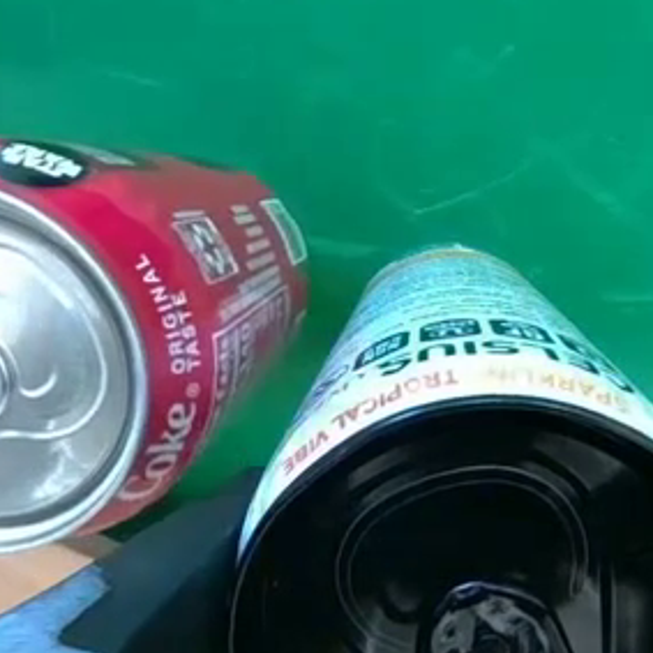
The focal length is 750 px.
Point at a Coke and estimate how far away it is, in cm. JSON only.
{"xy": [5, 335], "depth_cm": 10.6}
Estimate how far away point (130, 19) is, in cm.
19.5
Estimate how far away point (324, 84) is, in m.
0.198
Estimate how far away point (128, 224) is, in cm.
10.7
